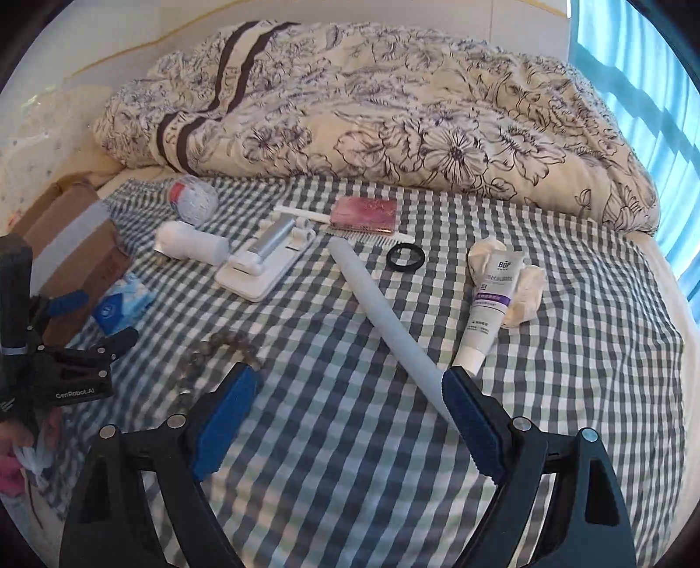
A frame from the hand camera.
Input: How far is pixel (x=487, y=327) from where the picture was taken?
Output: 6.9 inches
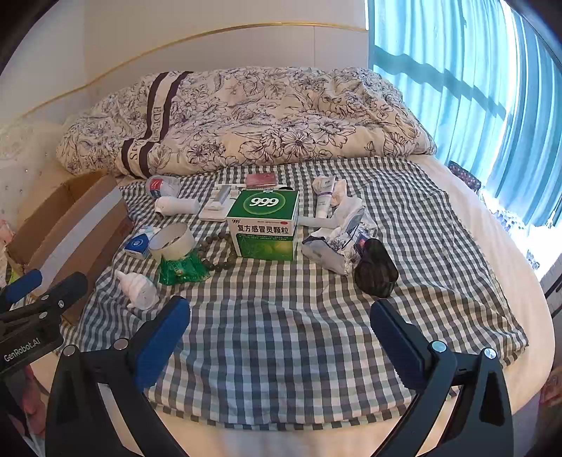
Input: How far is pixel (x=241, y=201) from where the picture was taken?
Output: 12.3 inches
